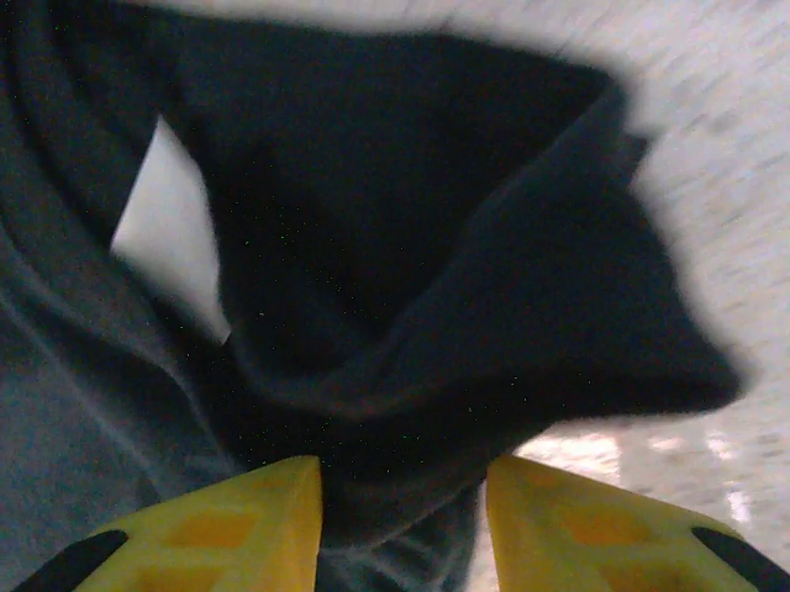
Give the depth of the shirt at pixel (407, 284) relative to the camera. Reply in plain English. From where the picture was taken, the shirt at pixel (407, 284) is about 11.6 centimeters away.
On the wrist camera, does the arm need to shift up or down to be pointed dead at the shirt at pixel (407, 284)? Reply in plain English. In my own camera frame, to point at the shirt at pixel (407, 284) I have to go up.
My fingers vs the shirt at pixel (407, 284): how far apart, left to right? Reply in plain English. The TCP must translate sideways to align with the shirt at pixel (407, 284), by 0.1 centimeters to the right.
